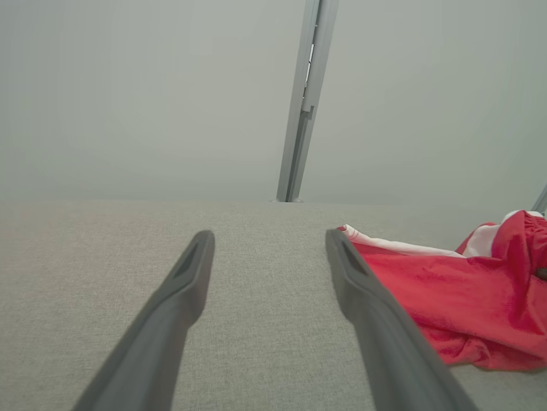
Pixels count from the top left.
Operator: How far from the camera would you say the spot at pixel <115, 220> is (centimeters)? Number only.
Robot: 37.0
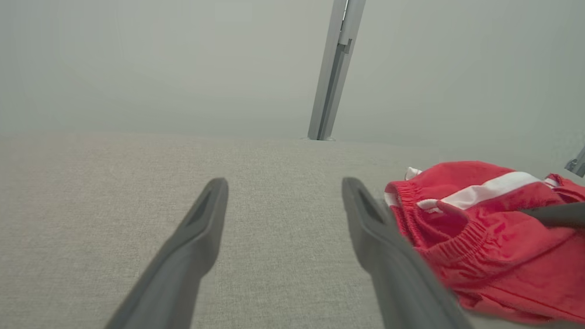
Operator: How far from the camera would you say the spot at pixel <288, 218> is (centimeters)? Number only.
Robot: 28.2
